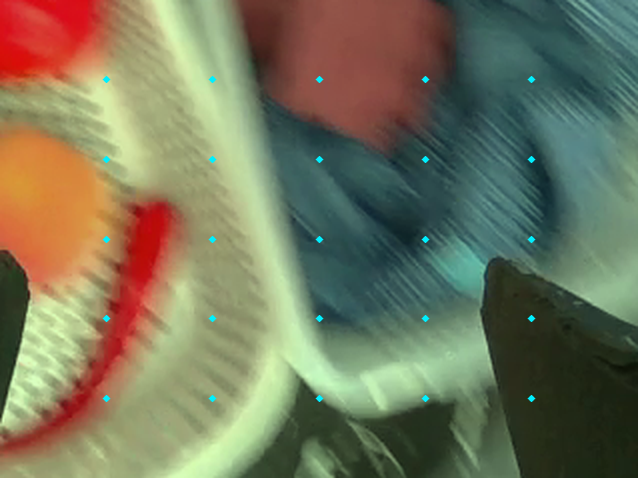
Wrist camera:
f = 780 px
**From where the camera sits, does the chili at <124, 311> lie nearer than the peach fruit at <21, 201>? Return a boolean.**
False

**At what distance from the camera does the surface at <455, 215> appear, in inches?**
15.5

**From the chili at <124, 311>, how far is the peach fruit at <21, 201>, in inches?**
3.3

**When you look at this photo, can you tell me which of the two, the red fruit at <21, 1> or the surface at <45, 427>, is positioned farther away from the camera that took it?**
surface at <45, 427>

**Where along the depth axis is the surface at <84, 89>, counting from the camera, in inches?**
15.9

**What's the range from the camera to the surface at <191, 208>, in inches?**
15.6

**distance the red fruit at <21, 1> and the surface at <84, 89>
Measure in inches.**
2.9

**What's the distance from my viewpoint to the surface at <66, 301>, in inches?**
15.9

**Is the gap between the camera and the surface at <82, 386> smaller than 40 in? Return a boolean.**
True

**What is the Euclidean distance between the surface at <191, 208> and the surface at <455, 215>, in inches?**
5.2

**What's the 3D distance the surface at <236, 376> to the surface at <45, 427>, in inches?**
4.1

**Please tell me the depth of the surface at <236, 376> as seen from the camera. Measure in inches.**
14.9

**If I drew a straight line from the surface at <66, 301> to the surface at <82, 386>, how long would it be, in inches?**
1.8

